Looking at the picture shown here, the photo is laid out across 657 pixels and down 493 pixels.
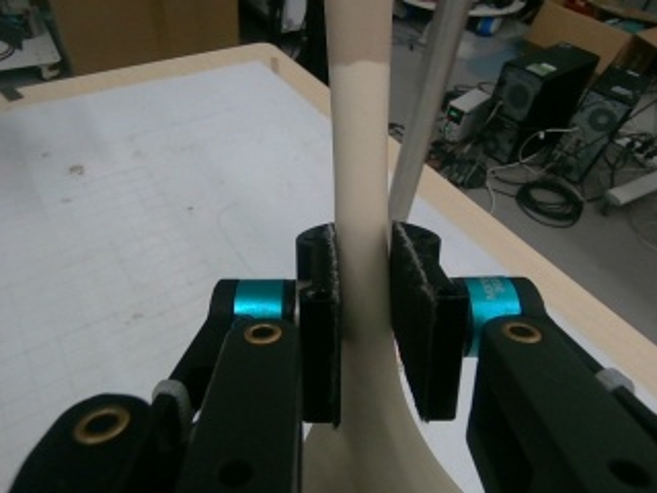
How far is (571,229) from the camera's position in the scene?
1525mm

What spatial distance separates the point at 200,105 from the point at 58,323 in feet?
1.255

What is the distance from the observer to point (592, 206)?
1.620 m

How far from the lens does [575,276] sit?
1380mm

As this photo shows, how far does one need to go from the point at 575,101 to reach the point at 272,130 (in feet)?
5.133

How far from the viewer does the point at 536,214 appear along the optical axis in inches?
61.40

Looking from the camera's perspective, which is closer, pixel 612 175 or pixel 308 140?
pixel 308 140

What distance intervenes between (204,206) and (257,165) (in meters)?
0.097

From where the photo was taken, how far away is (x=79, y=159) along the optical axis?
535 millimetres

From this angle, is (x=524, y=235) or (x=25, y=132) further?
(x=524, y=235)

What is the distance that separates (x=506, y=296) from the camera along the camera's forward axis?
0.080 metres

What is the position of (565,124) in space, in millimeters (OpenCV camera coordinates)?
(914, -472, 1734)

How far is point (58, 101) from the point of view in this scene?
2.029ft

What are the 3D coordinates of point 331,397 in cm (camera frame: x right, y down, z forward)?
(0.1, 2.7, 7.9)

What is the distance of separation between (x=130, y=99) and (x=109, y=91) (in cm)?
4.3

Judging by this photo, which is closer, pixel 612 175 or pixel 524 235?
pixel 524 235

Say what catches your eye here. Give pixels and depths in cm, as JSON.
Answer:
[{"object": "handle", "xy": [362, 155], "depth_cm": 10.0}]

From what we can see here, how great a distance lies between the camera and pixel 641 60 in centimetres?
214.1
